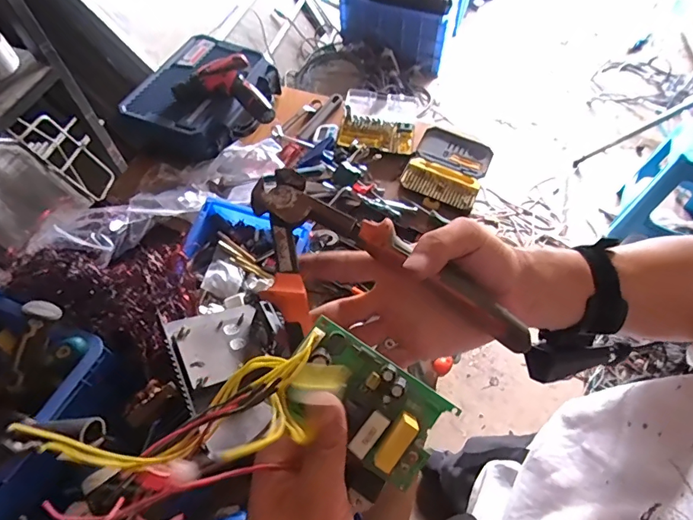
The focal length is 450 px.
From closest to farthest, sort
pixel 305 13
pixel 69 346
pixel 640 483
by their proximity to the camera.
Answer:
pixel 640 483, pixel 69 346, pixel 305 13

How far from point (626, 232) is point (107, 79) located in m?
2.254

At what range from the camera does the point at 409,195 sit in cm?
106.5

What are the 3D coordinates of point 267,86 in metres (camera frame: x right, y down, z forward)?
(-0.194, -0.443, 1.169)

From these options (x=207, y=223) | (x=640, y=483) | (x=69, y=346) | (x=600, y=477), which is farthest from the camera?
(x=207, y=223)

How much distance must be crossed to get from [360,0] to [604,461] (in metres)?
2.664

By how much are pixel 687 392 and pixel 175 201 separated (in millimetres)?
918

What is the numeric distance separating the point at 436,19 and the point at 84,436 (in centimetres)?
254.6

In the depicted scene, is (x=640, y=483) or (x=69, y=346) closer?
(x=640, y=483)

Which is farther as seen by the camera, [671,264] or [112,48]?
[112,48]

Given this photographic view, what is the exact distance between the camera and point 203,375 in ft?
2.172

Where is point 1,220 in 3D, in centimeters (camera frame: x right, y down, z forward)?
(-85.3, -9.9, 122.9)

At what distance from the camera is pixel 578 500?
1.175ft

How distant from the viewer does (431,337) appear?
300 mm

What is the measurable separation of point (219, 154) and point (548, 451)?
912 mm

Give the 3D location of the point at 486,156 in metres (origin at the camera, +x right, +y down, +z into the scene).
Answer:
(0.370, -0.272, 1.133)

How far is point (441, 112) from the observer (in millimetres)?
2439

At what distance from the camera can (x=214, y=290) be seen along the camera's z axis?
857 mm

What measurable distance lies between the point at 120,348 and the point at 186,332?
0.150 metres

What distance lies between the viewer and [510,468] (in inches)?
20.51

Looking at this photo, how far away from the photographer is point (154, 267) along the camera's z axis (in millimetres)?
810

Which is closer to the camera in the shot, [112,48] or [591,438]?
[591,438]

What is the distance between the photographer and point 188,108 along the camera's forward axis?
3.474 feet
